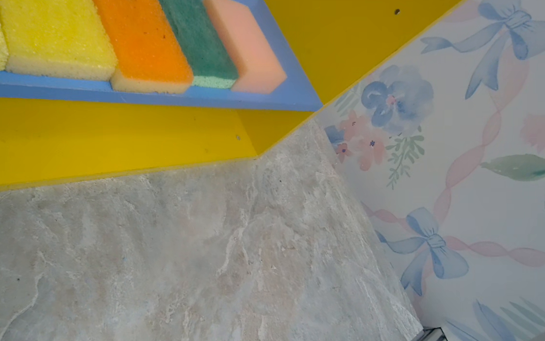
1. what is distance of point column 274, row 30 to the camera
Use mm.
508mm
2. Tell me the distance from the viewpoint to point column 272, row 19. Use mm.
528mm
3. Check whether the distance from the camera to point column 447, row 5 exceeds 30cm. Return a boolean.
true
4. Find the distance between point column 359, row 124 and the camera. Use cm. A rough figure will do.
90cm
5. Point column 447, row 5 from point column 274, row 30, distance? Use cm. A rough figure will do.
21cm
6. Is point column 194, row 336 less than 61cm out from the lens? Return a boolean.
true
